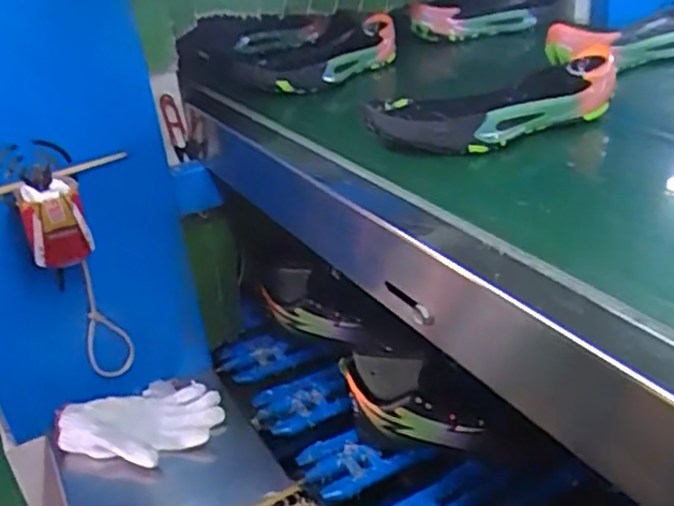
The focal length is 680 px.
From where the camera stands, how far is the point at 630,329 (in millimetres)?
365

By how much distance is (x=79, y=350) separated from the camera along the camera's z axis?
90.6 centimetres

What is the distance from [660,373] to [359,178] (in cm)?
33.6

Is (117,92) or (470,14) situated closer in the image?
(117,92)

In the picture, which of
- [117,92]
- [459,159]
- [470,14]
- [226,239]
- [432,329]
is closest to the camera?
[432,329]

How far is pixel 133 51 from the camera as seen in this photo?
79.8cm

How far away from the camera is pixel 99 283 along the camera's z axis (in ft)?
3.014

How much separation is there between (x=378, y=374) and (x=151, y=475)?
1.000 feet

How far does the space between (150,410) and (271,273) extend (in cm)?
27.5

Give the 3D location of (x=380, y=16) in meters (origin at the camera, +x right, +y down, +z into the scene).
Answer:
(0.064, -0.345, 0.996)

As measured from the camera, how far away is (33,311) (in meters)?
0.874

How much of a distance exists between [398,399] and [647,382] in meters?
0.521

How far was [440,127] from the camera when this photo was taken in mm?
633

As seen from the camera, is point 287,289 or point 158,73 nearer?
point 158,73

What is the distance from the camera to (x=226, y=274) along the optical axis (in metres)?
1.014

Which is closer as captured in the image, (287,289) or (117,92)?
(117,92)

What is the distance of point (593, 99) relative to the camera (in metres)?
0.662

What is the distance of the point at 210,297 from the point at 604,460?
736 millimetres

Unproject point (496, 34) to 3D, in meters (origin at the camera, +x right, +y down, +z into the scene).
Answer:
(0.266, -0.363, 1.133)

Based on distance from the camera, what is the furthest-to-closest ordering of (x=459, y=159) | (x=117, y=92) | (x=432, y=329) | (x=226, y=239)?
(x=226, y=239) > (x=117, y=92) > (x=459, y=159) > (x=432, y=329)

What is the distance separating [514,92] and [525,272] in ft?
0.968

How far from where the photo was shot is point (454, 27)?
1.050 meters

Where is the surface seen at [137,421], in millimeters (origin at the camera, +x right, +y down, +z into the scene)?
(-260, 220, 898)
